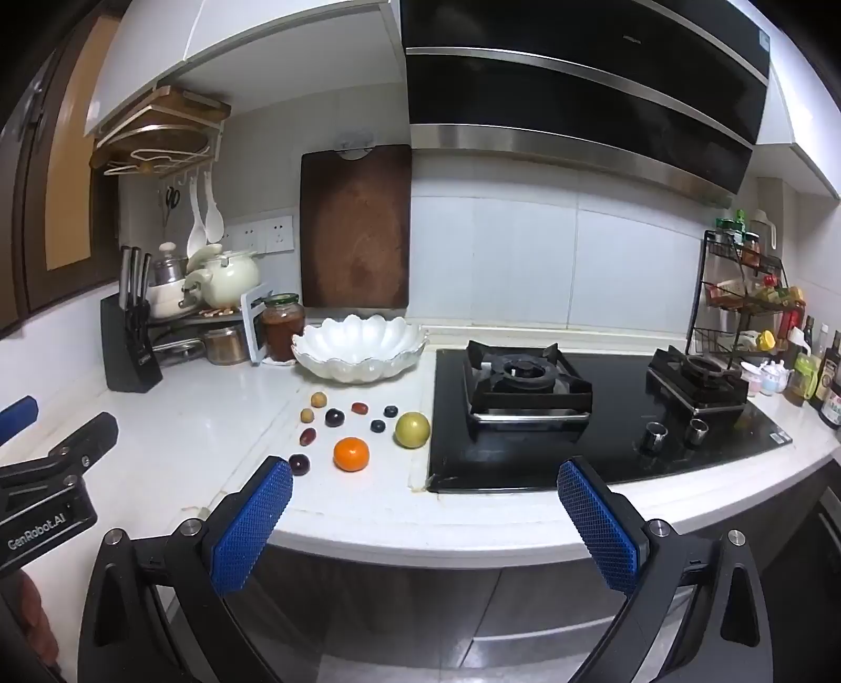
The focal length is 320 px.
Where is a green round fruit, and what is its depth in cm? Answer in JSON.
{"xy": [413, 427], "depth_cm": 41.8}
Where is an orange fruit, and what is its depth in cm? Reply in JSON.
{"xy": [351, 454], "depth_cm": 37.8}
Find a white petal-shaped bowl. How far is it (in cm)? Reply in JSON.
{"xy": [355, 349], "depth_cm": 73.8}
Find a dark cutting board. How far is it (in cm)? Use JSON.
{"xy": [355, 202], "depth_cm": 66.3}
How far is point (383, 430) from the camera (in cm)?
46.8
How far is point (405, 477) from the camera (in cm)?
37.8
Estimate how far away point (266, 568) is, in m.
0.344
